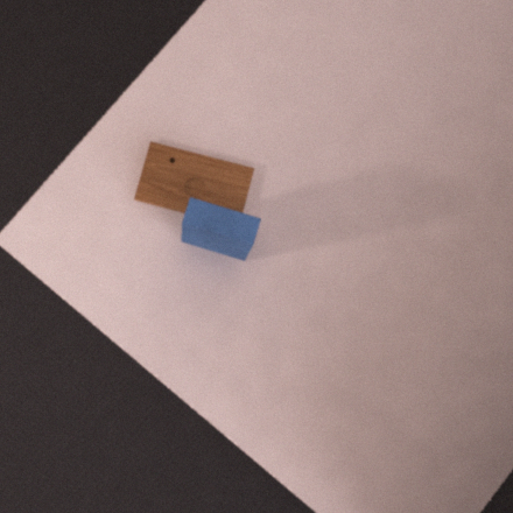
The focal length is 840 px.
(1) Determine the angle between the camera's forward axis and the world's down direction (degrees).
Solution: Approximately 11 deg.
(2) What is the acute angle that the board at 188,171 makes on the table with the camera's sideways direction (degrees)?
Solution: Approximately 14 deg.
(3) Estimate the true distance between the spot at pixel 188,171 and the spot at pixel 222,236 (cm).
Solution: Approximately 16.6cm.
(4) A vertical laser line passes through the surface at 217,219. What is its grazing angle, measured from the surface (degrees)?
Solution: Approximately 90 deg.
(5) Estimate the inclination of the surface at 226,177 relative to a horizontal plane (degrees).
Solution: Approximately 0 deg.
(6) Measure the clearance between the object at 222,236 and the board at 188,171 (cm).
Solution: Approximately 0.7cm.
